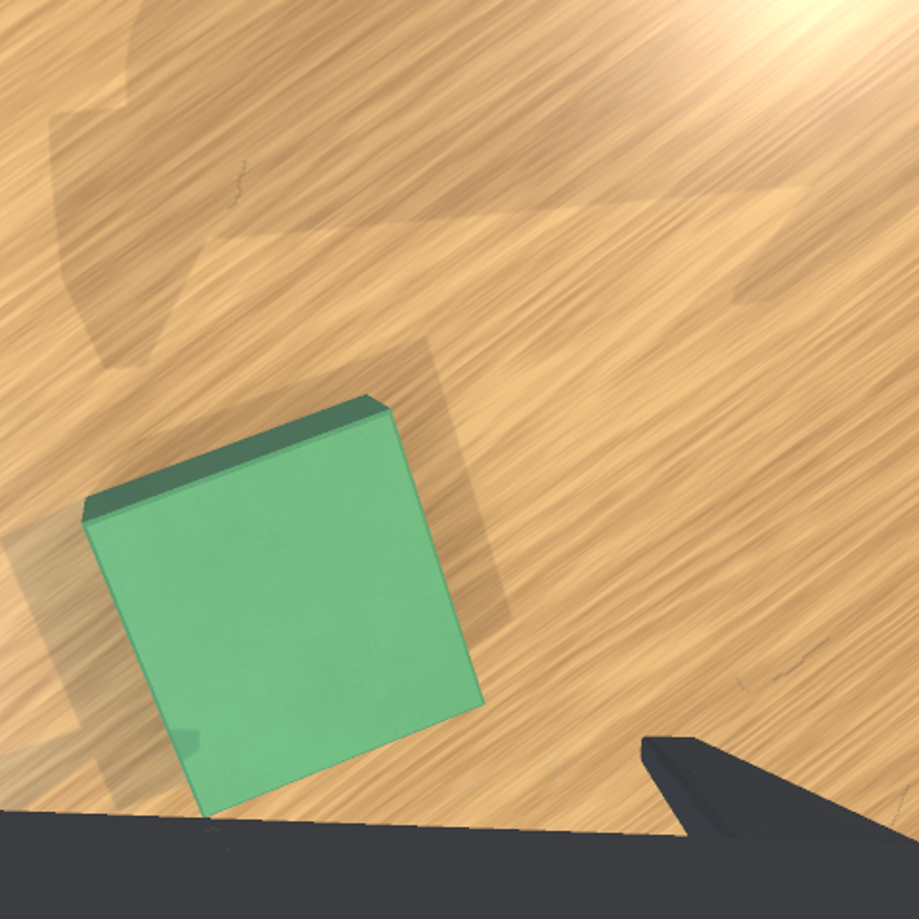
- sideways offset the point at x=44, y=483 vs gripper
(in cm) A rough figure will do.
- left by 5 cm
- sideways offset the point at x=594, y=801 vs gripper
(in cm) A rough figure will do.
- right by 7 cm
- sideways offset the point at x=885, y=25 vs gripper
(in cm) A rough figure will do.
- right by 13 cm
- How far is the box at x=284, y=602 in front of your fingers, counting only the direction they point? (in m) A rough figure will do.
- 0.06 m
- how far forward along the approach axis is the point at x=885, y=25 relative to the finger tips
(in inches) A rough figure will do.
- 4 in
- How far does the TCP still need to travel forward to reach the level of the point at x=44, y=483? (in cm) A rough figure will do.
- 7 cm
